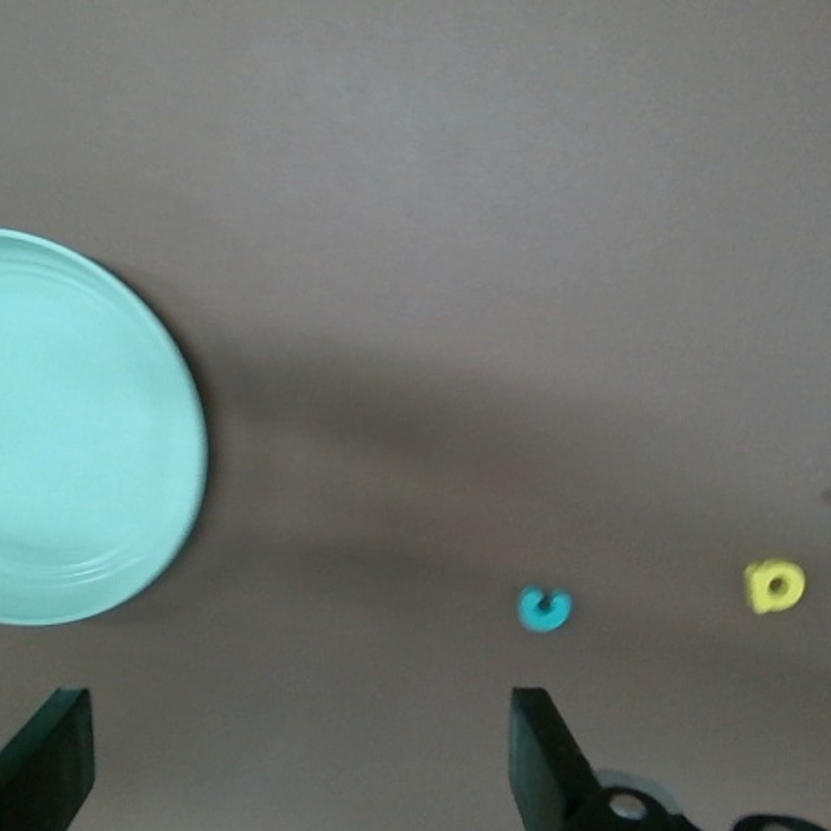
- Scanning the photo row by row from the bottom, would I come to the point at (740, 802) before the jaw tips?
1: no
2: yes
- 2: yes
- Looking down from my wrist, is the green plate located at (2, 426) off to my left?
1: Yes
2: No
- 1: Yes
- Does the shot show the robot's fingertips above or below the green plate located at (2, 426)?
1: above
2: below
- 2: below
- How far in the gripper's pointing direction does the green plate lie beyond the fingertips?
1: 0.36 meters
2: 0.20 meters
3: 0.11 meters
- 2: 0.20 meters
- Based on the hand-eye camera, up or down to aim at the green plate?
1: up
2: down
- 1: up
